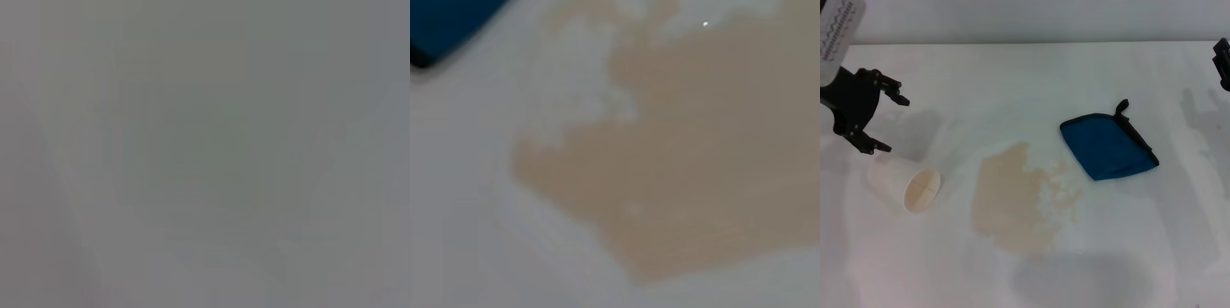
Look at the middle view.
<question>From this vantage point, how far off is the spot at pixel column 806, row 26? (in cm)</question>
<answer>33.1 centimetres</answer>
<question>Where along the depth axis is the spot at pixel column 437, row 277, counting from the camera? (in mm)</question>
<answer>333 millimetres</answer>
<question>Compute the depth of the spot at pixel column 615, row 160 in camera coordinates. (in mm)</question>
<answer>332 millimetres</answer>
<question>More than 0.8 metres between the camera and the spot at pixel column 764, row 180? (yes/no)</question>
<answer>no</answer>
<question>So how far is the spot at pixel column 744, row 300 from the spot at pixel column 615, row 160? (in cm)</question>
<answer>7.5 centimetres</answer>
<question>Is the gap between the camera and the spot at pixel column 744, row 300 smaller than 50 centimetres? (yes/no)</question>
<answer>yes</answer>
